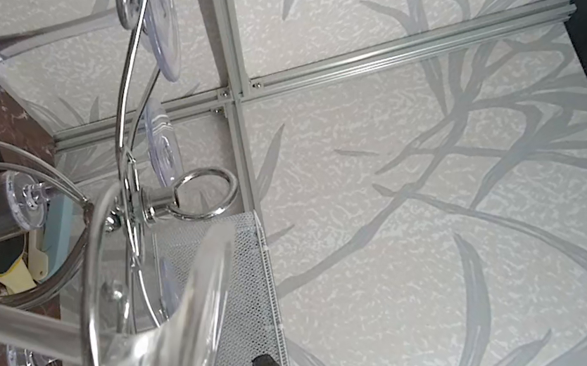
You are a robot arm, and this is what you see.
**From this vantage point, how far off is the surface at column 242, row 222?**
The estimated depth of the surface at column 242, row 222 from the camera is 0.773m.

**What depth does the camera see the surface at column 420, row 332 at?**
From where the picture was taken, the surface at column 420, row 332 is about 0.830m away.

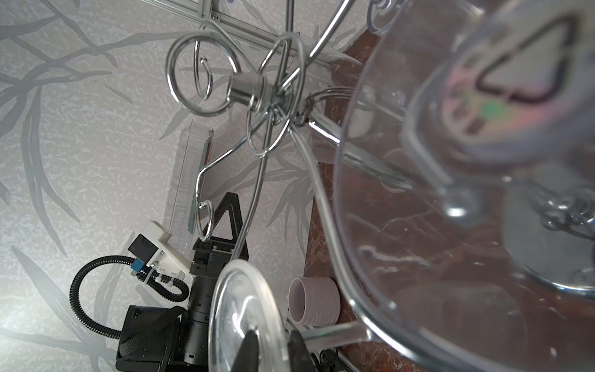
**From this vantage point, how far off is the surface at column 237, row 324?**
The estimated depth of the surface at column 237, row 324 from the camera is 0.107m.

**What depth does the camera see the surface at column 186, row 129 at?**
From where the picture was taken, the surface at column 186, row 129 is about 0.663m away.

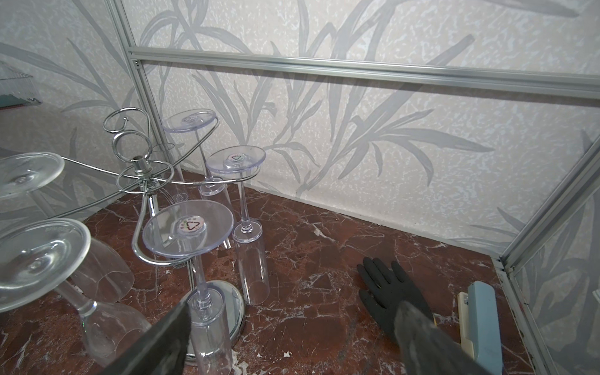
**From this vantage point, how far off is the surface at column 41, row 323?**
The estimated depth of the surface at column 41, row 323 from the camera is 0.402m.

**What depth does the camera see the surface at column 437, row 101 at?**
From where the picture was taken, the surface at column 437, row 101 is about 0.496m away.

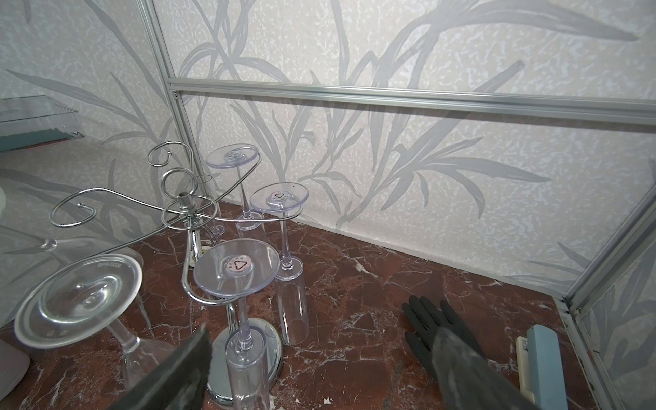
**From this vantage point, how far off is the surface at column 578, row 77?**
The estimated depth of the surface at column 578, row 77 from the camera is 0.395m.

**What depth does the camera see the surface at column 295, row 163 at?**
From where the picture was taken, the surface at column 295, row 163 is about 0.735m away.

